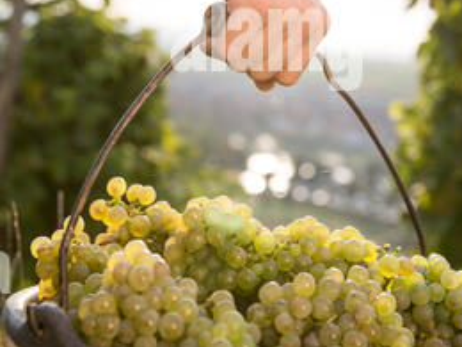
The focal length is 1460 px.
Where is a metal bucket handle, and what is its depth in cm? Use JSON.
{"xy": [151, 89], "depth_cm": 106.5}
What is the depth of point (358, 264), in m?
1.140
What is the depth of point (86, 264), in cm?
109.8
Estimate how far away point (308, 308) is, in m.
1.046
